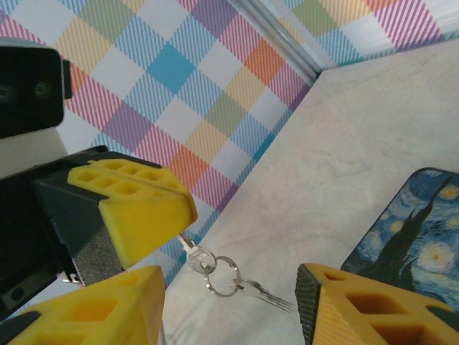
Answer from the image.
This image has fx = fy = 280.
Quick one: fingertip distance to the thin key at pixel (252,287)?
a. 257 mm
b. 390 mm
b.
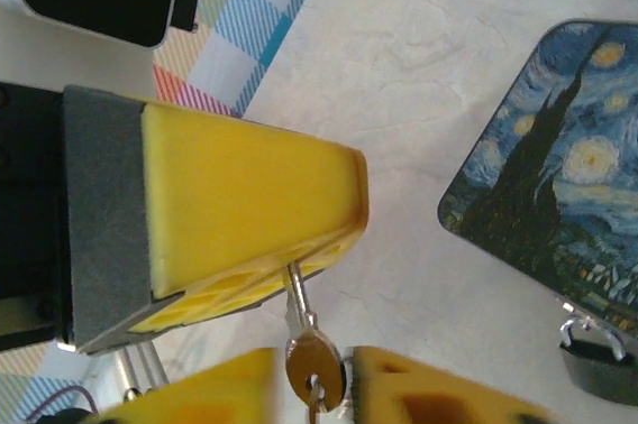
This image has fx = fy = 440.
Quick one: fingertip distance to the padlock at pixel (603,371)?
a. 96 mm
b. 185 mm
b.
